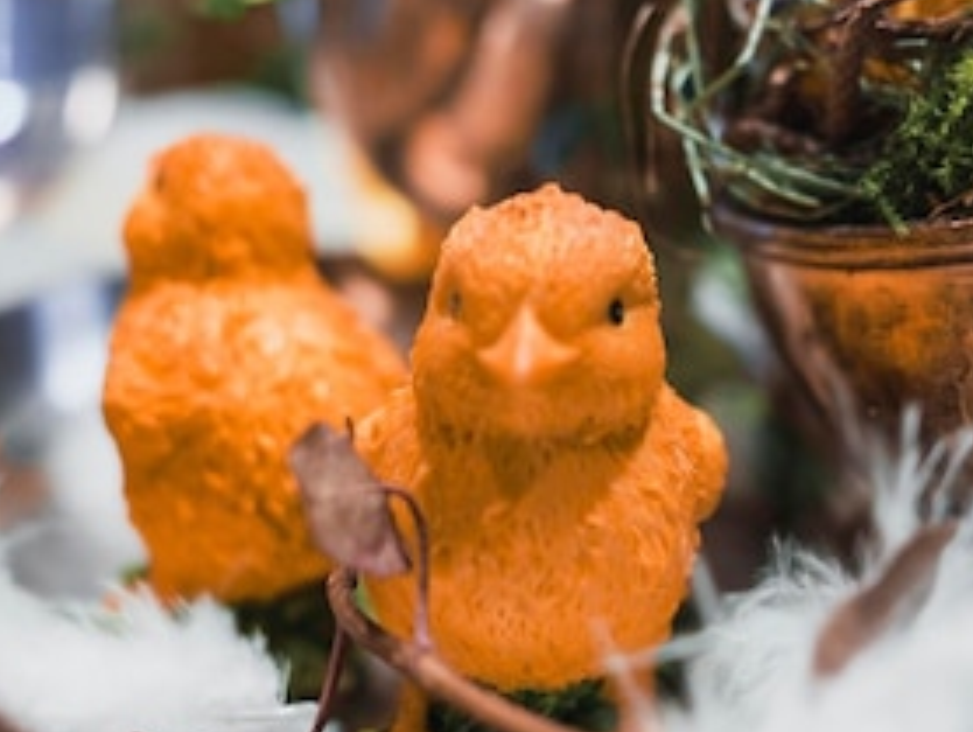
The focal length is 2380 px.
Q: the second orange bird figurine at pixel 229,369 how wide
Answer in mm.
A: About 39 millimetres
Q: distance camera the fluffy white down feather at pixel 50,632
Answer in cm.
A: About 30.5 centimetres
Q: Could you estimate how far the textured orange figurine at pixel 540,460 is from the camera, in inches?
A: About 10.6 inches
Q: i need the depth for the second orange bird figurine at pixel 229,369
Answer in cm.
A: About 31.2 centimetres
